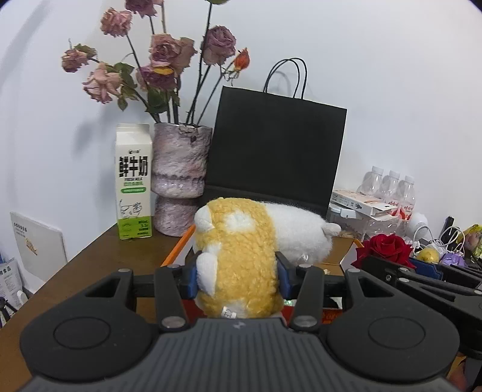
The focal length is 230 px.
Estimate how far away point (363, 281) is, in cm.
8.7
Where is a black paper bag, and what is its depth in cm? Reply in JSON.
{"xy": [275, 147], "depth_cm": 41.6}
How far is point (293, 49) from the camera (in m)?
0.448
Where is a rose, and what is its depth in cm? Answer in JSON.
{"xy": [218, 44], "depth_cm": 29.1}
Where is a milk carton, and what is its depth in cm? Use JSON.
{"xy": [133, 138], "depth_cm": 38.3}
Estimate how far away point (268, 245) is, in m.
0.139
